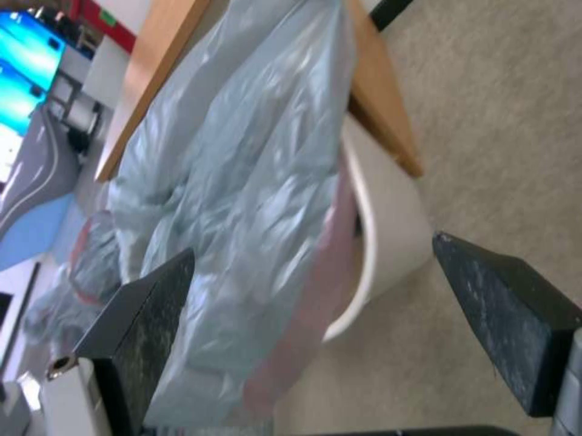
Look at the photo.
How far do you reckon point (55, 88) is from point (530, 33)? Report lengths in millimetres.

6125

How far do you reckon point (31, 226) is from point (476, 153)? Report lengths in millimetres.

5256

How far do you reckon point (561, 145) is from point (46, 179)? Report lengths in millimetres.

5232

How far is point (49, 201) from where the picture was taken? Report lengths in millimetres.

4141

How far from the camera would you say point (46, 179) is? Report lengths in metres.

4.048

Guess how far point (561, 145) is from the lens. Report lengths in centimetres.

42.8

